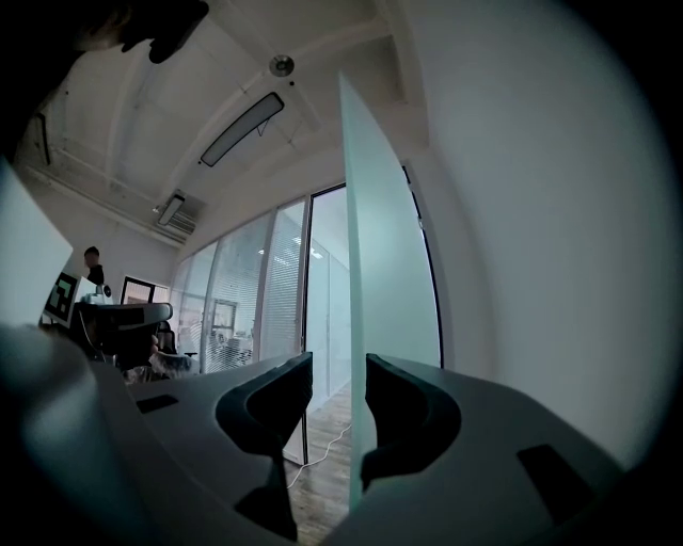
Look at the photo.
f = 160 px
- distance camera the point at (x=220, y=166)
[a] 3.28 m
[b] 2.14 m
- [b]
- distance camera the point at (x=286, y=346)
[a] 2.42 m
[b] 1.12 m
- [b]
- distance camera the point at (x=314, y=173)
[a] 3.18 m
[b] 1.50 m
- [b]
